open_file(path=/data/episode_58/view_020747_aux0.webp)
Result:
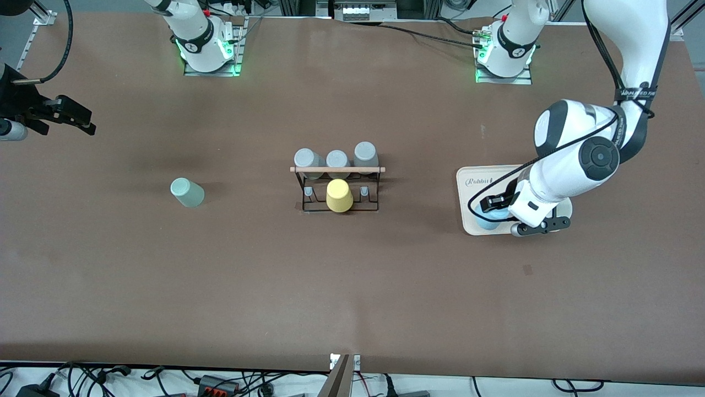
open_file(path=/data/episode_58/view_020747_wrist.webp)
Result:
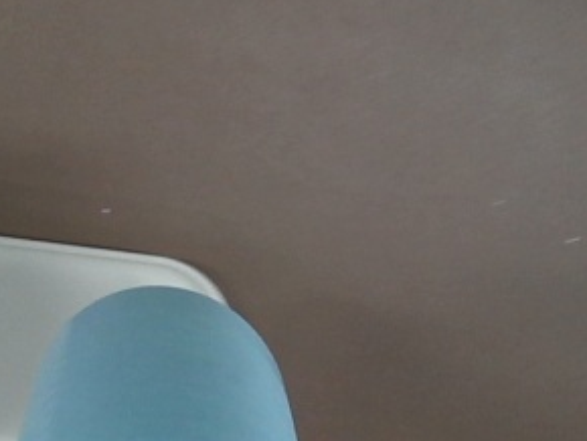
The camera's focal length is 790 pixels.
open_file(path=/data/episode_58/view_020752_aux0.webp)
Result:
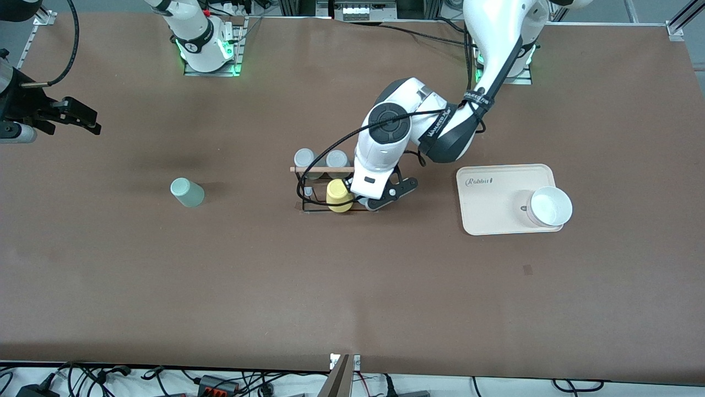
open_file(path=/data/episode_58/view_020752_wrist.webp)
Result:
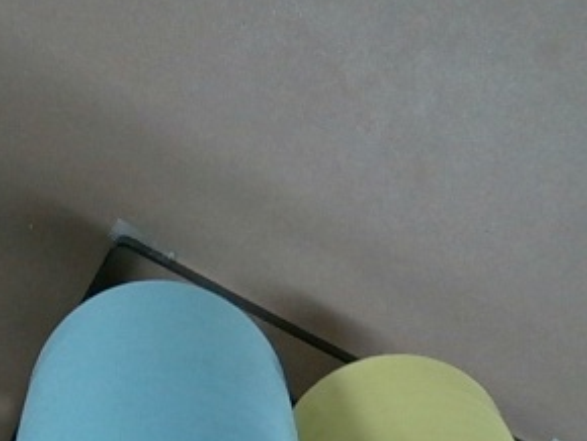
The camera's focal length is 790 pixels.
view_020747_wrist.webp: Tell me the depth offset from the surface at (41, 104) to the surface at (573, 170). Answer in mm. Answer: 49 millimeters.
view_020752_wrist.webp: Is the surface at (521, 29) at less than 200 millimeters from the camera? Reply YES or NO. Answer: NO.
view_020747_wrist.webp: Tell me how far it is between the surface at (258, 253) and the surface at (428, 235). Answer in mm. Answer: 72 millimeters.
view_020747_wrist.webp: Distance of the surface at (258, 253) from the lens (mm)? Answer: 324 millimeters.
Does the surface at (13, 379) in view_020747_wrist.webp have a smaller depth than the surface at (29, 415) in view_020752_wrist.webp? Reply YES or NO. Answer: NO.
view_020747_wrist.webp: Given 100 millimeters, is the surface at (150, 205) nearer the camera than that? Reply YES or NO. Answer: NO.
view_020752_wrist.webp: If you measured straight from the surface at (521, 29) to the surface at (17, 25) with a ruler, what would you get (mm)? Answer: 192 millimeters.
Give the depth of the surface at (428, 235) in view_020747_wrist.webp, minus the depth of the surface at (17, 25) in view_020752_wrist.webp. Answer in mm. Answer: 49 millimeters.
